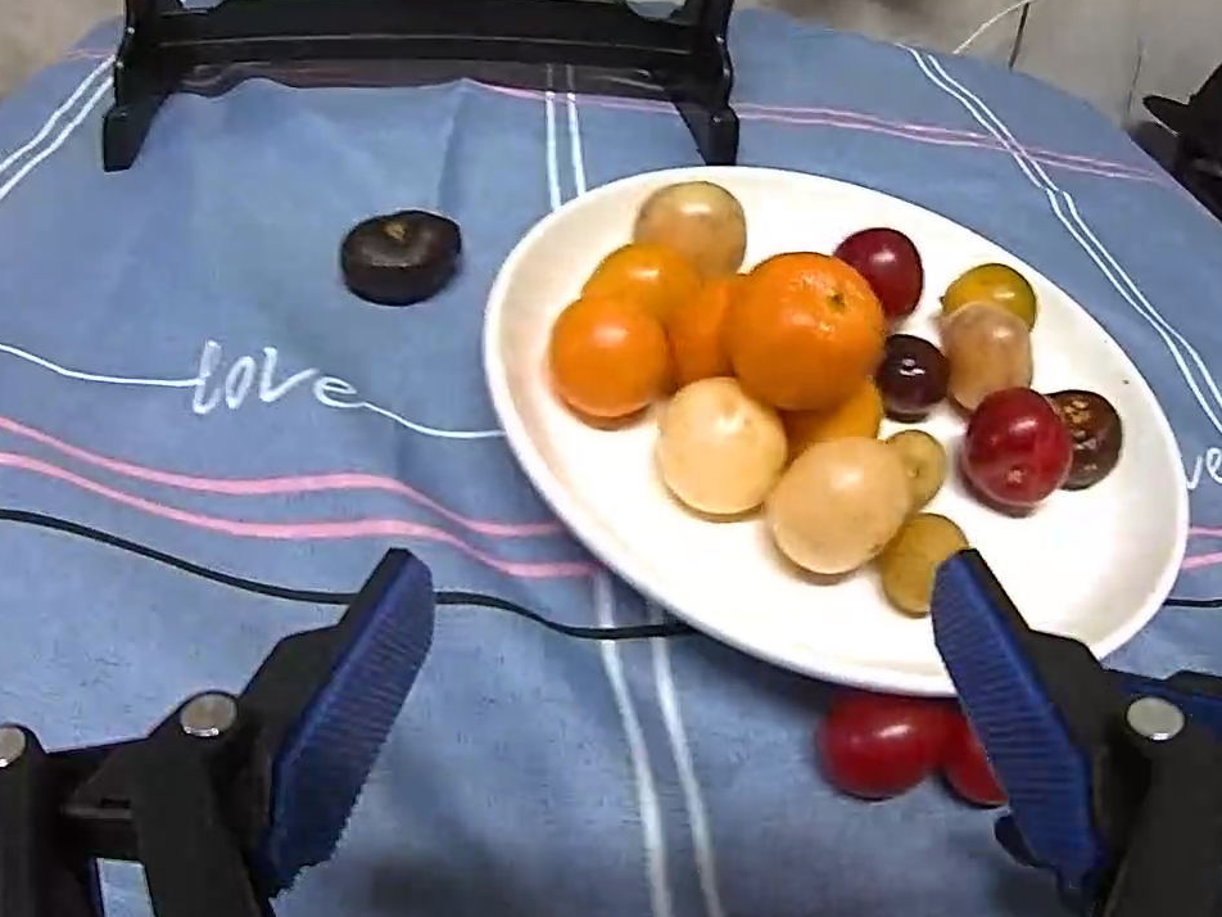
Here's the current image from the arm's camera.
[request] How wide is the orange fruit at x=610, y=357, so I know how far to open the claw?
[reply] 0.037 m
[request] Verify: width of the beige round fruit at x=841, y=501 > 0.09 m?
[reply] no
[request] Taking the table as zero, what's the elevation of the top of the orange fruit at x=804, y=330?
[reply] 0.078 m
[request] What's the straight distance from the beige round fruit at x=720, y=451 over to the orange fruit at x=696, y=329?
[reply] 0.042 m
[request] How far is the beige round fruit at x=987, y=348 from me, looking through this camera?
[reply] 0.265 m
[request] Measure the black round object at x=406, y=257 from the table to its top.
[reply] 0.016 m
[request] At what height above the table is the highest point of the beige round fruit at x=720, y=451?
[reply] 0.043 m
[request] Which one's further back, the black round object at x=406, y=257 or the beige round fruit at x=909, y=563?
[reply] the black round object
